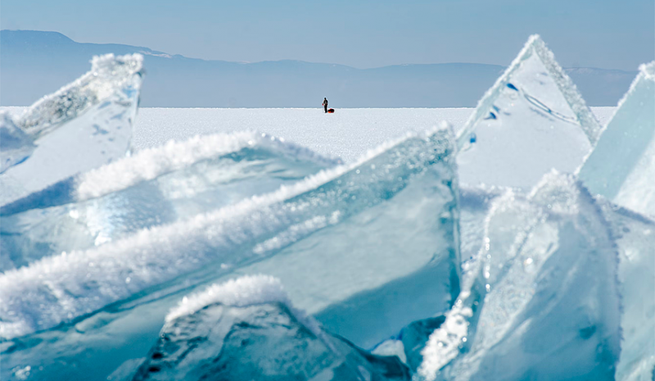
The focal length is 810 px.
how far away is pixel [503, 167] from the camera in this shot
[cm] Its depth is about 257.1 centimetres.
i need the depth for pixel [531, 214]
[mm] Close to 1721 millimetres.
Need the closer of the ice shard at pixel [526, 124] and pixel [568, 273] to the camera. That's pixel [568, 273].
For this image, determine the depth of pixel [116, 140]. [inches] It's about 91.1 inches away.
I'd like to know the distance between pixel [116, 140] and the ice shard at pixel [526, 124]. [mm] Around 1246 millimetres.
